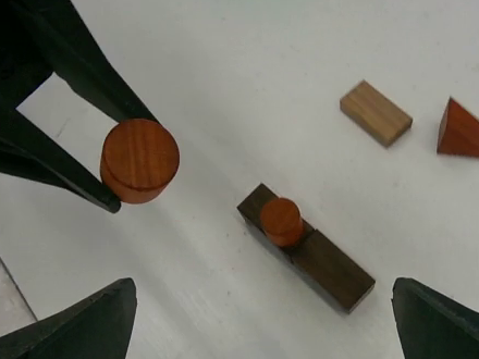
The arm's lateral step to align the jaws with the light wooden block at (372, 111) is 8.7 cm right.
The distance between the lens and the light wooden block at (372, 111) is 36.1 cm.
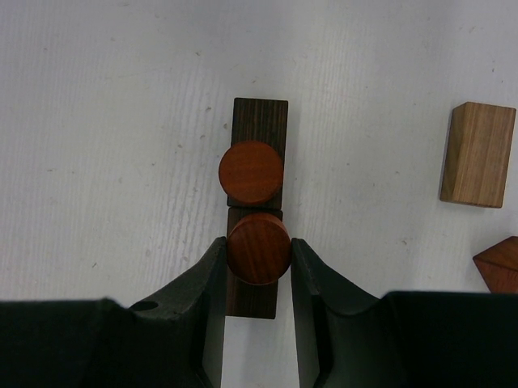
The arm's lateral step to align the jaws with the light wooden block at (481, 128) is 12.4 cm right.
The distance between the lens and the dark brown plank at (248, 301) is 16.9 cm.
